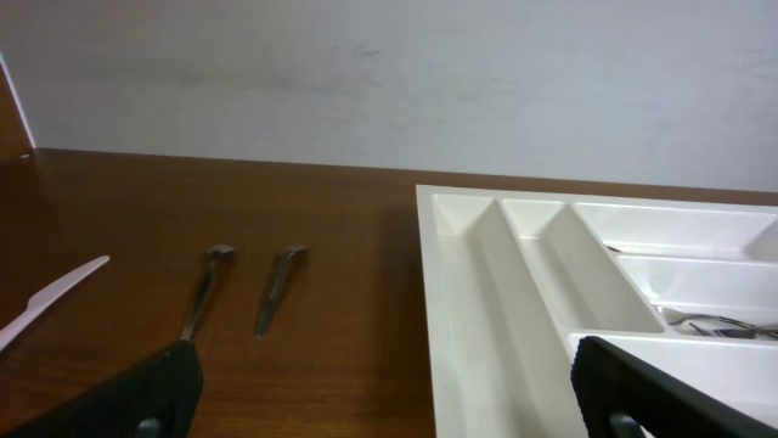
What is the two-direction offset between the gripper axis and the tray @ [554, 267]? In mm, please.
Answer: You'd move 178 mm right and 162 mm down.
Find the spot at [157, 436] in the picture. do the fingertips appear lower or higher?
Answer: In the picture, the fingertips appear higher than the spot at [157, 436].
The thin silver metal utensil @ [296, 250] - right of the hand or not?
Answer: Nope.
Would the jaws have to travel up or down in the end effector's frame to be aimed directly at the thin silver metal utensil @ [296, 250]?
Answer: You'd move down.
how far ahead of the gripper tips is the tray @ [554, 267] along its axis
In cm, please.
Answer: 29.2 cm in the pointing direction.
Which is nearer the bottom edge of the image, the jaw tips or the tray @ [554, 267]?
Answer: The jaw tips are nearer the bottom of the image than the tray @ [554, 267].
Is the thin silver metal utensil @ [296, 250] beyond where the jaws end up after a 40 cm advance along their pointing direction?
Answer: Nope.
